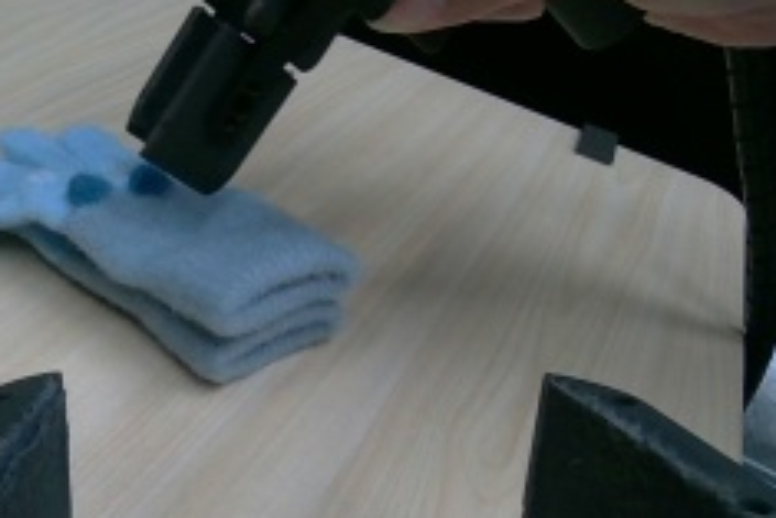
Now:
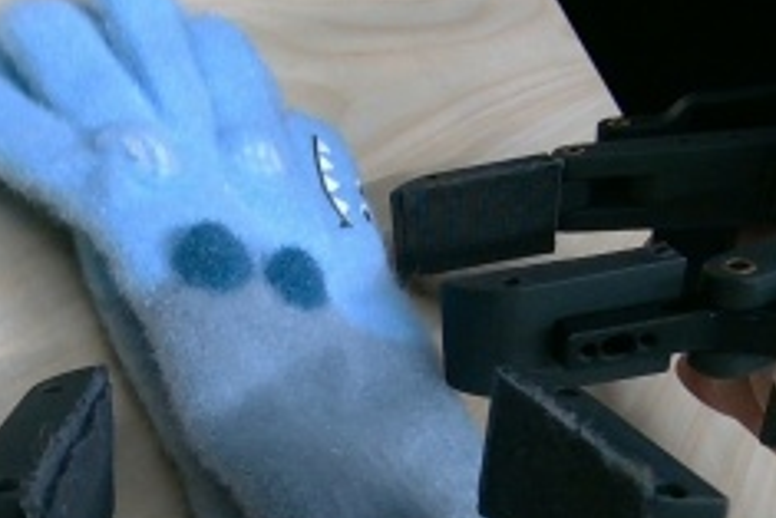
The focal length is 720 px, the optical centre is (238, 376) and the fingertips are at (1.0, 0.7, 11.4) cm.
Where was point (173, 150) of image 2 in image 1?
[54, 172]
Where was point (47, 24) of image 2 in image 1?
out of view
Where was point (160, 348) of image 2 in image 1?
[82, 244]
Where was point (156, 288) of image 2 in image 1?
[65, 216]
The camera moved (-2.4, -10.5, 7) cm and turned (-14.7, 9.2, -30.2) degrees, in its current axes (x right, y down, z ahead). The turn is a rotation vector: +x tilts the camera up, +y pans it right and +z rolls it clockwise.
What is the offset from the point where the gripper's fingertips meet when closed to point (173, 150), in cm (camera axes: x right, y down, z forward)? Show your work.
In image 1: (54, 172)
Lens distortion: small
With the camera's turn undone = (54, 172) rotated by (14.7, -9.2, 30.2) degrees = (104, -170)
Disparity in y = -170 - 150 = -320 px
Pixels from centre = -170 - 376 = -546 px
Depth = (focal length * move down - pixels from centre * move ahead) / disparity = (720 * (-10.5) - (-546) * 7) / (-320) = (-7560 - (-3822)) / (-320) = -3738 / (-320) = 11.7 cm
Right of the camera = (x - centre x) * depth / focal length = (173 - 238) * 11.7 / 720 = -1.1 cm
Down from the camera = (y - centre y) * depth / focal length = (150 - 376) * 11.7 / 720 = -3.7 cm
From the fingertips = (right, down, depth) - fingertips = (-1.1, -3.7, 11.7) - (1.0, 0.7, 11.4) = (-2.1, -4.4, 0.3) cm
Between the fingers? no
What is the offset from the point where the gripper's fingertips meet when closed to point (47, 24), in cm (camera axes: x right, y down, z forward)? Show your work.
In image 1: out of view, so can't triangulate
Estimated depth ≈ 12.6 cm
Right of the camera = (x - centre x) * depth / focal length = (47 - 238) * 12.6 / 720 = -3.3 cm
Down from the camera = (y - centre y) * depth / focal length = (24 - 376) * 12.6 / 720 = -6.2 cm
From the fingertips = (right, down, depth) - fingertips = (-3.3, -6.2, 12.6) - (1.0, 0.7, 11.4) = (-4.3, -6.9, 1.2) cm
Between the fingers? no
